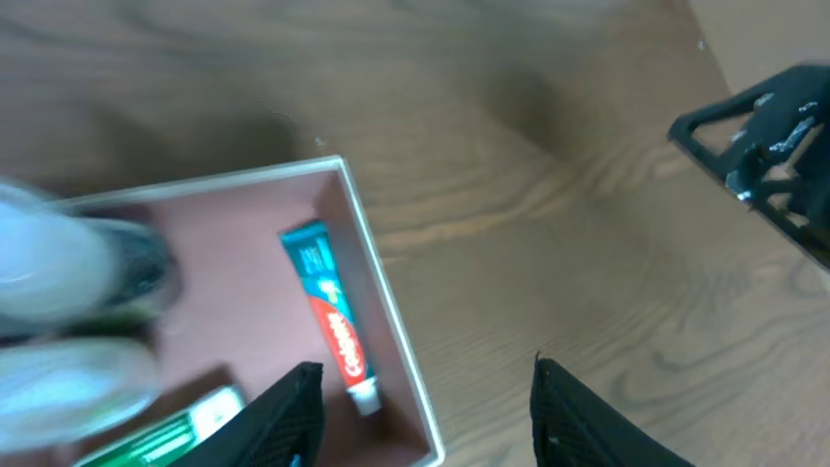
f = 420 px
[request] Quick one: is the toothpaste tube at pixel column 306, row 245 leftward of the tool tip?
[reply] Yep
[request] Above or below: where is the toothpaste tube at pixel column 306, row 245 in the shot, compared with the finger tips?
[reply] Above
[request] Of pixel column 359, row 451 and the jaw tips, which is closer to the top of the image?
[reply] The jaw tips
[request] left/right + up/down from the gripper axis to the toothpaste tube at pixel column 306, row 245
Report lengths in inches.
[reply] 3.3 inches left, then 2.9 inches down
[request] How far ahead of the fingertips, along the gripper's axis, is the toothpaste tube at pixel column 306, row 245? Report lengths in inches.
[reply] Around 8.1 inches
